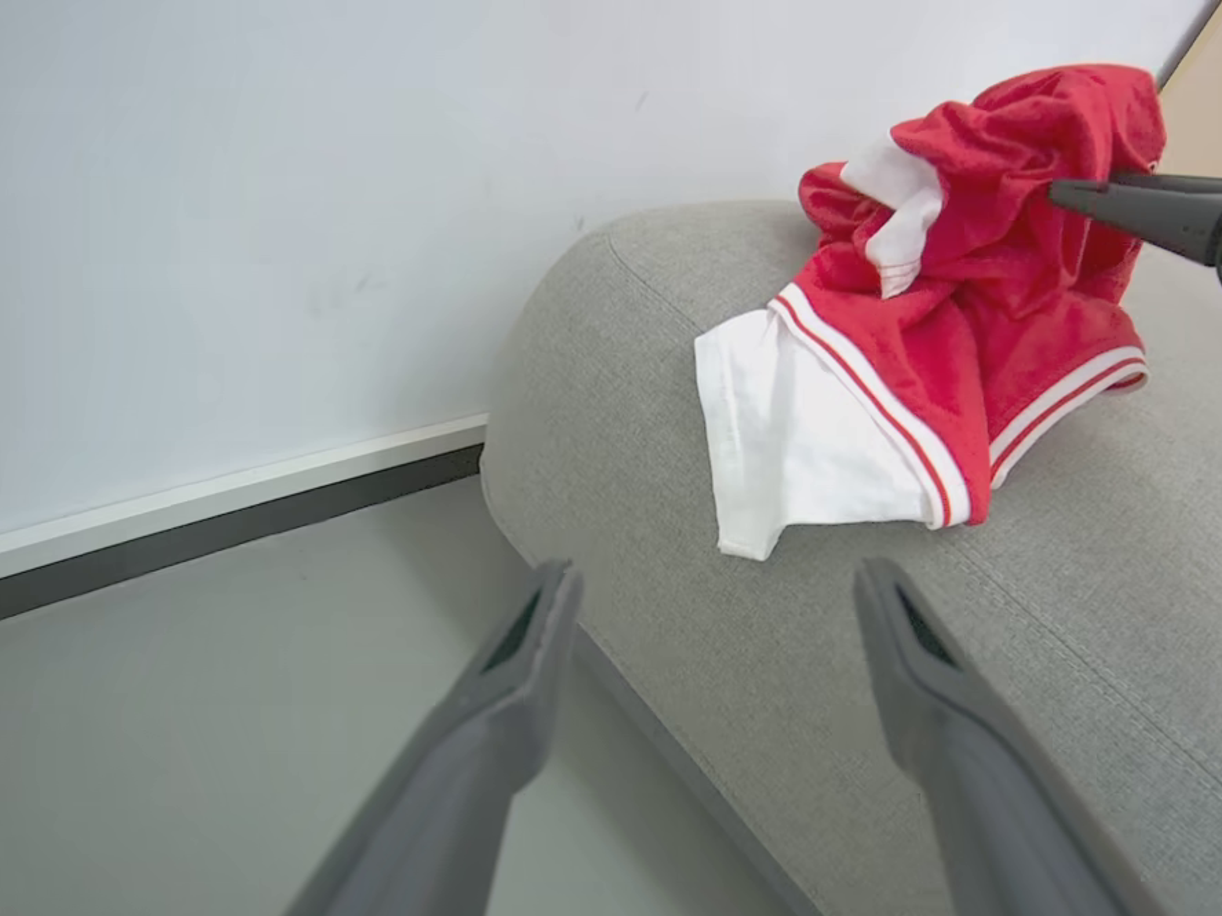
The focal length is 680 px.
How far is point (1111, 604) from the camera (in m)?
0.29
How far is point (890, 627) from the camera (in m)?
0.09
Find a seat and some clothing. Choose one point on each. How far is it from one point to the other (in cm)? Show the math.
Seat: pixel (1129, 621), depth: about 29.0 cm
Clothing: pixel (948, 317), depth: about 34.9 cm
Offset in the image plane: about 16.0 cm
Depth offset = 34.9 - 29.0 = 5.9 cm
Total distance = sqrt(offset in the image plane^2 + depth offset^2) = sqrt(16.0^2 + 5.9^2) = 17.1 cm
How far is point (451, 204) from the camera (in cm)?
47.5
